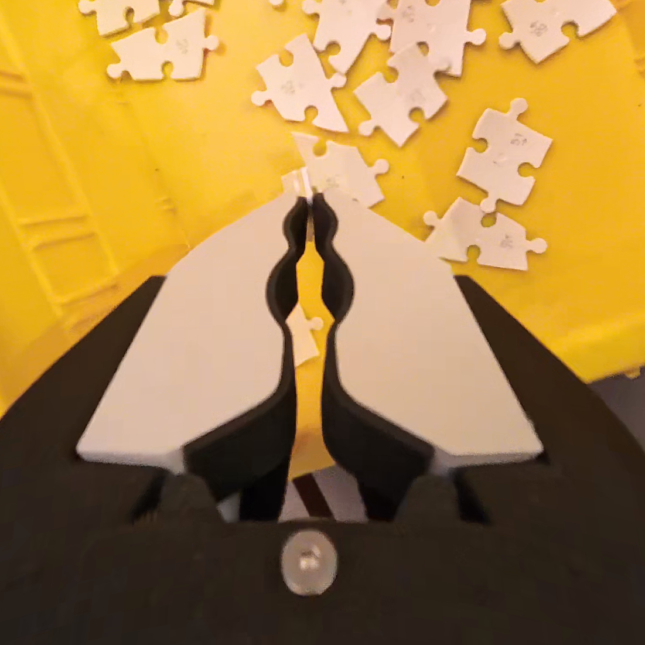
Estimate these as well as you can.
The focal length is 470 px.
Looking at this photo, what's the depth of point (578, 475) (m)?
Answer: About 0.066 m.
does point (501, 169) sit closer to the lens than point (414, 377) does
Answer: No.
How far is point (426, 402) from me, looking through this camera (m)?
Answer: It's roughly 0.074 m from the lens.
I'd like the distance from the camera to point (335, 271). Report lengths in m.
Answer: 0.102 m from the camera.
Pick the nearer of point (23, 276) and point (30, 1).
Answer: Point (23, 276) is closest.
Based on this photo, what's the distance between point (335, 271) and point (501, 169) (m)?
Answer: roughly 0.103 m
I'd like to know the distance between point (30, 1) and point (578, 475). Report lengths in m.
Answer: Approximately 0.198 m.
